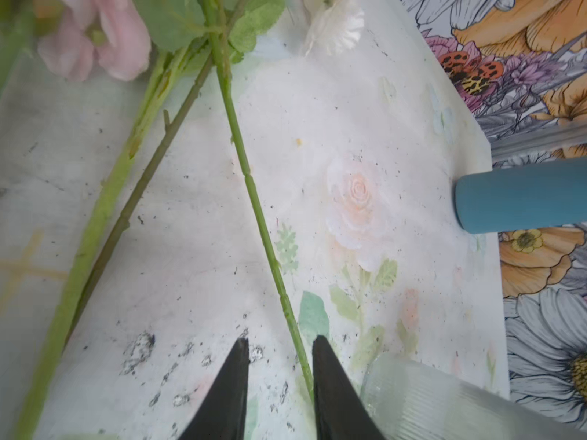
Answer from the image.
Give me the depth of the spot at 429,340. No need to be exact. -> approx. 33 cm
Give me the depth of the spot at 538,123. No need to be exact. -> approx. 64 cm
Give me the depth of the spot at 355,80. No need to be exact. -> approx. 27 cm
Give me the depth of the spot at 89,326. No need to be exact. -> approx. 11 cm
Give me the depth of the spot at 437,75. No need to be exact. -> approx. 46 cm
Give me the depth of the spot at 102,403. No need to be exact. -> approx. 11 cm
